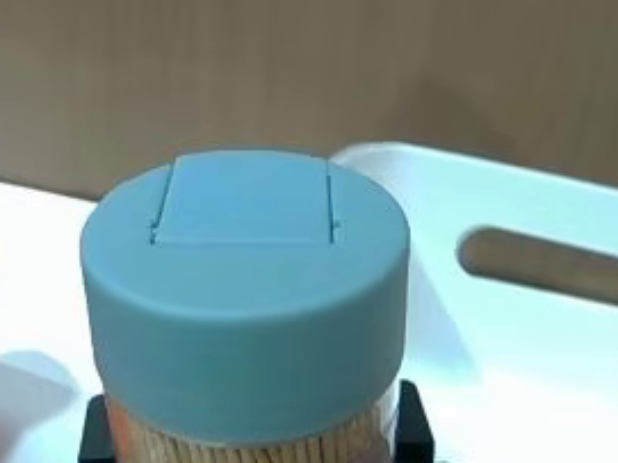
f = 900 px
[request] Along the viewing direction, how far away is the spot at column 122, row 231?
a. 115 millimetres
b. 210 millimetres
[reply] a
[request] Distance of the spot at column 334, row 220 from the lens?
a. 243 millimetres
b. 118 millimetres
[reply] b
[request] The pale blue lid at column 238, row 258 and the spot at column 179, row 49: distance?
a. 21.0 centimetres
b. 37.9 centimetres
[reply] b
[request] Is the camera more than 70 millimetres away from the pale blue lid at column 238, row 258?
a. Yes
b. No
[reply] a
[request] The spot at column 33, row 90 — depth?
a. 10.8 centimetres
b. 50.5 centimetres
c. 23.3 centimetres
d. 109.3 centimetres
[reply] b
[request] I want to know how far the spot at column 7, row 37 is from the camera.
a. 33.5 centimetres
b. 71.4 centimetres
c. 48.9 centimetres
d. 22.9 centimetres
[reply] c
